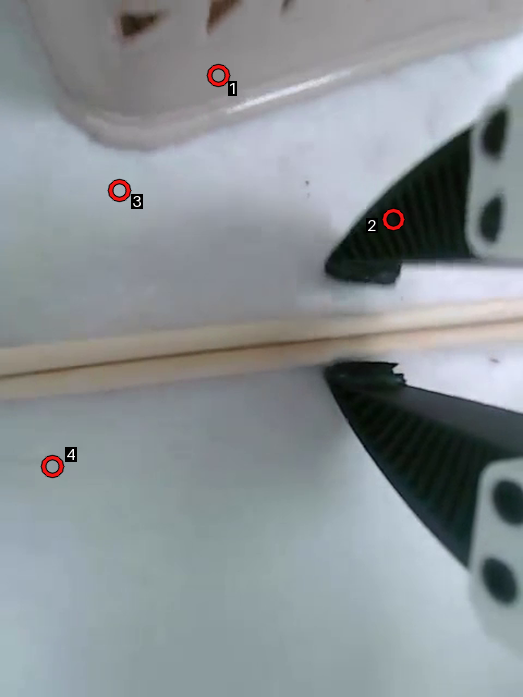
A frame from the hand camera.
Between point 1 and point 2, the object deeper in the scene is point 1.
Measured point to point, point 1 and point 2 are 6 centimetres apart.
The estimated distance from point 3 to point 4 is 7 centimetres.
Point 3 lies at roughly 12 centimetres from the camera.
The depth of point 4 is 12 centimetres.
